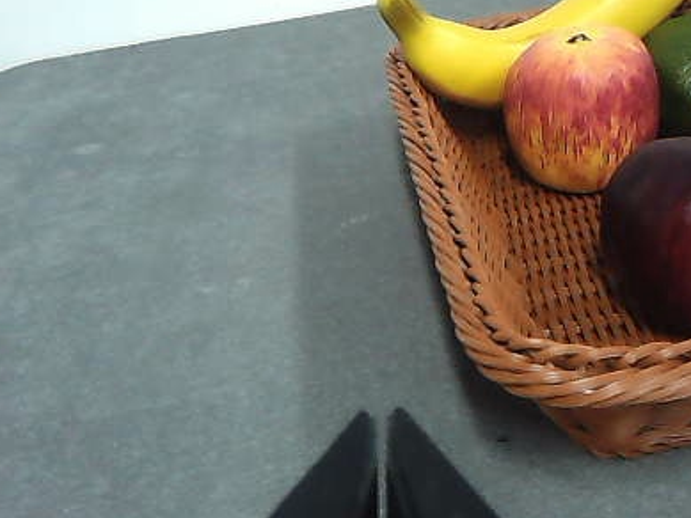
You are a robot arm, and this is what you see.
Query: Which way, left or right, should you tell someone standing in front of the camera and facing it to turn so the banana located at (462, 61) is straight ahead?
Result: Left
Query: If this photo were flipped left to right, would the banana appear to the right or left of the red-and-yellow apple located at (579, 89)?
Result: Right
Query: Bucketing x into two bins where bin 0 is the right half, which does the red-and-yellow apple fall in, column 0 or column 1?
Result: Column 0
